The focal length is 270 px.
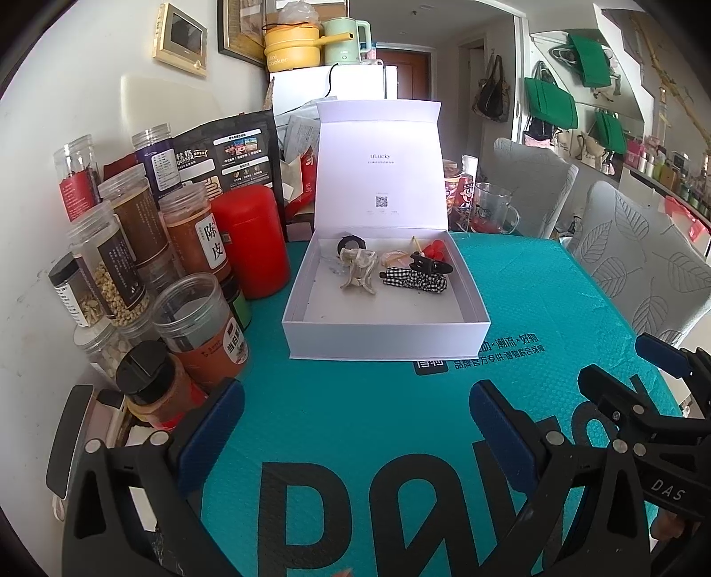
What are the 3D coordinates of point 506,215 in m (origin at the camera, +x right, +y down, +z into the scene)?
(0.317, -0.175, 0.485)

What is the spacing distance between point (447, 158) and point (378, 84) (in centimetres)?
267.0

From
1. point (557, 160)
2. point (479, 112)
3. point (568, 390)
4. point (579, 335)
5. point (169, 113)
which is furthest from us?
point (479, 112)

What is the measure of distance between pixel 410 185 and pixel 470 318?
24.4 centimetres

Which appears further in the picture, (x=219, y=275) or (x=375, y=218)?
(x=375, y=218)

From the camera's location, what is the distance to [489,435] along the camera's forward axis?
84 mm

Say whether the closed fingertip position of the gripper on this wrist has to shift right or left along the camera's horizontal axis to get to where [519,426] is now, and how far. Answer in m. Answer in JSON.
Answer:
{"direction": "right", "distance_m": 0.053}

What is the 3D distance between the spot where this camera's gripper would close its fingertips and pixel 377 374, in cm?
16.1

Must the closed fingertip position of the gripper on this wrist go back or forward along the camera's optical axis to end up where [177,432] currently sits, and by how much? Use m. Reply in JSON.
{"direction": "back", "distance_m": 0.065}

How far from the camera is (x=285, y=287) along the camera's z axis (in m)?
0.404

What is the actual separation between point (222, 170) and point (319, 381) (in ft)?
1.141

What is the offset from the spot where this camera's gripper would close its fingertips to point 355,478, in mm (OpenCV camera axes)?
(2, 118, 67)

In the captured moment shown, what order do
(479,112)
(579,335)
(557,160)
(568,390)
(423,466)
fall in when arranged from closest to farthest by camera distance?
1. (423,466)
2. (568,390)
3. (579,335)
4. (557,160)
5. (479,112)

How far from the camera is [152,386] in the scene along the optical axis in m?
0.160

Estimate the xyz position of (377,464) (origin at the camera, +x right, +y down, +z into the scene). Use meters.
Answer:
(0.020, 0.144, 0.207)

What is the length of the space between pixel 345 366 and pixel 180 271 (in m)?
0.221

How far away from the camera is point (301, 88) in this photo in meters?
0.800

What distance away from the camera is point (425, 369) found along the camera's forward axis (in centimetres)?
28.4

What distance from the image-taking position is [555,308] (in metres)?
0.342

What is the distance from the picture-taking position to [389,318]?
0.346 metres

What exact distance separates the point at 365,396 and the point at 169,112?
58.7 centimetres

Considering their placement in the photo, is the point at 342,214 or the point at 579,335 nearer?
the point at 579,335

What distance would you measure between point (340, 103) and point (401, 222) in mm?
244

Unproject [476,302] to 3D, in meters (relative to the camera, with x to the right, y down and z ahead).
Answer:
(0.142, 0.002, 0.296)

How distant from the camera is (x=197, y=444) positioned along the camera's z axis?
6.6cm

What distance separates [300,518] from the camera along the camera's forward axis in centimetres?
16.8

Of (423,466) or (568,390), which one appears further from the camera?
(568,390)
